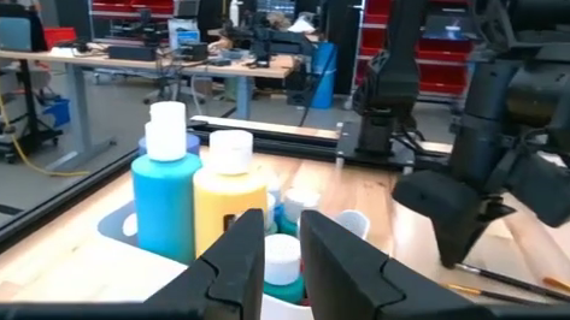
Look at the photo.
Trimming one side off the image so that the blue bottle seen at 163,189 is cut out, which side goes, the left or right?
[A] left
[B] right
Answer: A
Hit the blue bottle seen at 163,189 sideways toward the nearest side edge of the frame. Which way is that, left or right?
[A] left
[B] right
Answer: A
